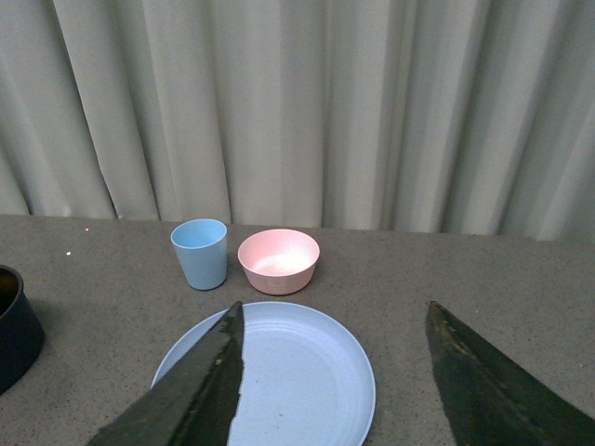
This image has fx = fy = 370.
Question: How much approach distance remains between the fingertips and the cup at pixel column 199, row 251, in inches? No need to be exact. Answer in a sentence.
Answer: Only counting the approach direction, the cup at pixel column 199, row 251 is forward of the fingertip plane by 13 in.

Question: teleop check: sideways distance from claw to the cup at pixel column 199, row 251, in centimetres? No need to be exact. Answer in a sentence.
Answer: The left/right gap between the gripper fingers and the cup at pixel column 199, row 251 measures 14 cm to the left.

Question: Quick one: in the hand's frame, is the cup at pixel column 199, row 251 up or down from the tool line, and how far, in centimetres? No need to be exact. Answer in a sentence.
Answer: In the end effector's frame, the vertical correction needed to align with the cup at pixel column 199, row 251 is 21 cm down.

